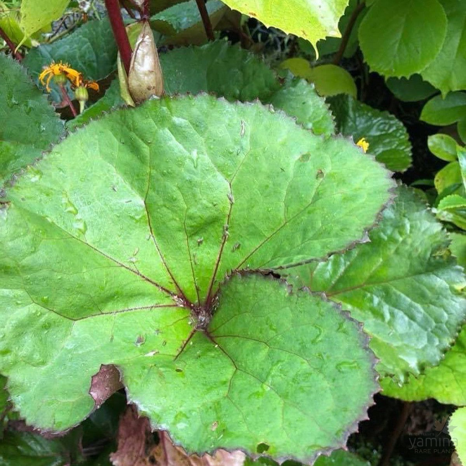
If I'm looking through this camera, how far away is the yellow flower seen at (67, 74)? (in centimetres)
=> 61.8
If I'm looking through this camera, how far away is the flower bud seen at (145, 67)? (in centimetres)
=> 50.8
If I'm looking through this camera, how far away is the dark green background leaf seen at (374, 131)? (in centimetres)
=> 71.4
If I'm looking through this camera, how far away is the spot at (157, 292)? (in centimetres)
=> 49.9
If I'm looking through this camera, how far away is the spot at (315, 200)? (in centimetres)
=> 48.0
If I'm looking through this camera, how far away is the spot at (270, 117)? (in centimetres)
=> 48.6
